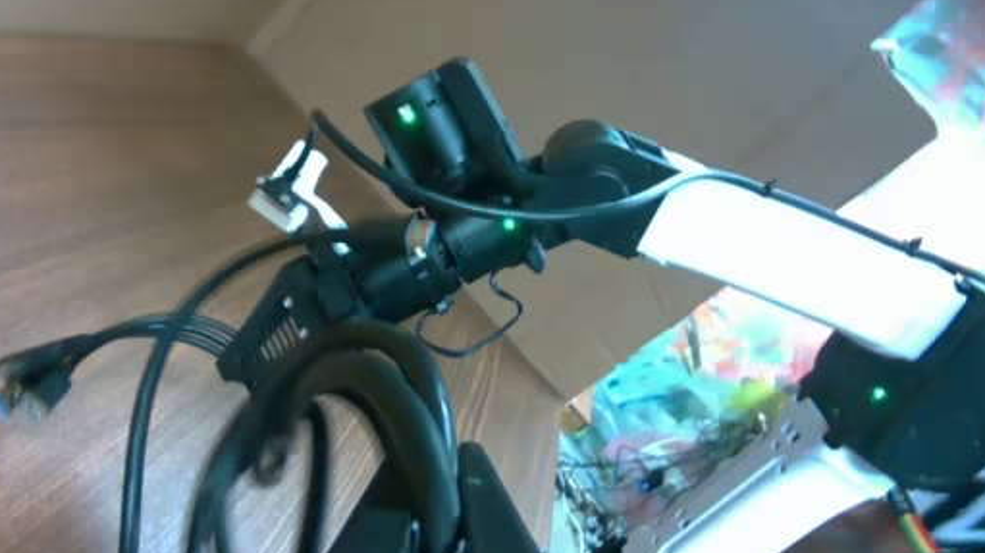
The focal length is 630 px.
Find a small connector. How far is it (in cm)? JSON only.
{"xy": [31, 370], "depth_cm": 37.9}
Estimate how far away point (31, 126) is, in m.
0.55
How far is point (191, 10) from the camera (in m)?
0.81
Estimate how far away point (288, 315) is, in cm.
37.0
